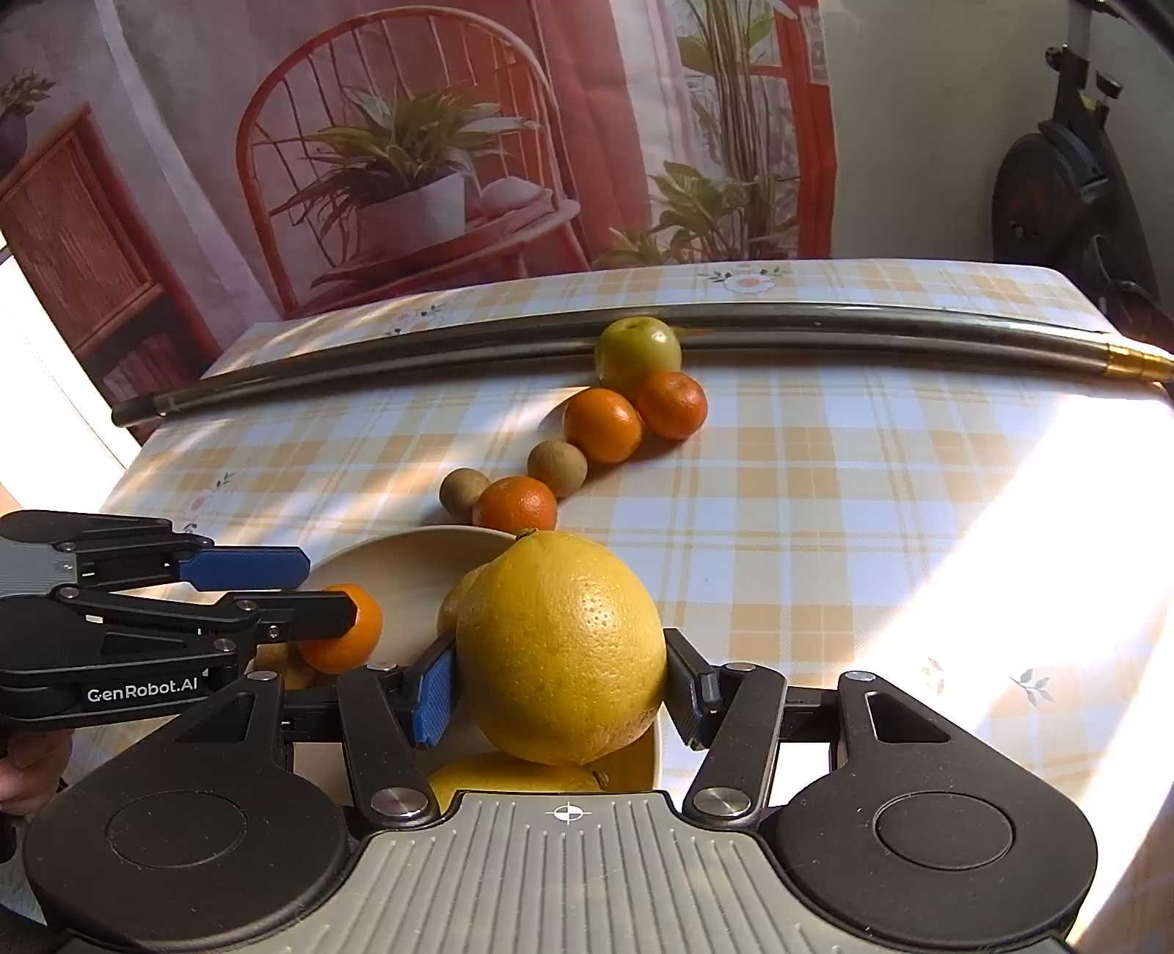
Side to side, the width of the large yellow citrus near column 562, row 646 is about 49 millimeters.
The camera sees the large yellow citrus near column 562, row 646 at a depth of 110 millimeters.
